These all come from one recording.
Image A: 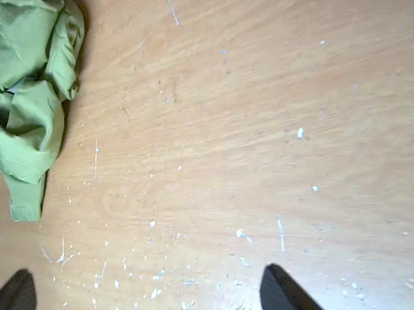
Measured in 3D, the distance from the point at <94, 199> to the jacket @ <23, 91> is 7.5 inches.
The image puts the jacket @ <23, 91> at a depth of 15.6 inches.
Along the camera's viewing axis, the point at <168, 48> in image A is 13.9 inches out.
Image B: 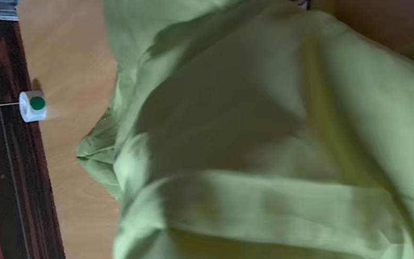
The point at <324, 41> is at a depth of 7.2 inches.
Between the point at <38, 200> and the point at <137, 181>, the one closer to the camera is the point at <137, 181>.
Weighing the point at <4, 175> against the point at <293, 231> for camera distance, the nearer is the point at <293, 231>.
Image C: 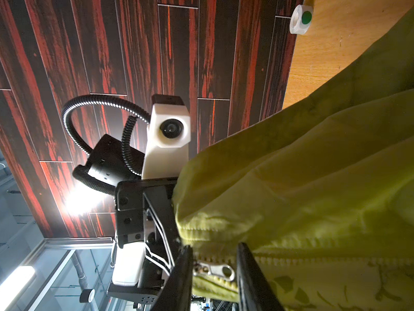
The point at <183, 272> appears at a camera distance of 2.9 inches.
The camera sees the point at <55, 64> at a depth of 20.6 inches.
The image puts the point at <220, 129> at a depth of 25.0 inches.
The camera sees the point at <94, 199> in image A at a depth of 17.6 inches.
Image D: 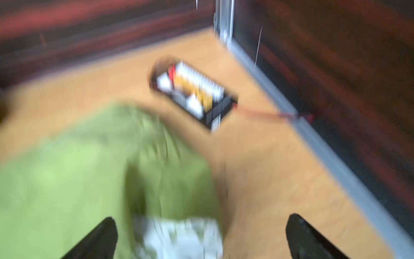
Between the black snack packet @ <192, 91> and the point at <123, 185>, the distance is 6.4 inches.
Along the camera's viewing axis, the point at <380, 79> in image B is 6.8 inches out.
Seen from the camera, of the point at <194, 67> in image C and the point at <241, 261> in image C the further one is the point at <194, 67> in image C.
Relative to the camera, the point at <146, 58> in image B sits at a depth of 11.2 inches.
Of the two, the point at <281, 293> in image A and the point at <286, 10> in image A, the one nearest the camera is the point at <281, 293> in image A.
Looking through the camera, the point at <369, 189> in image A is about 10.4 inches away.
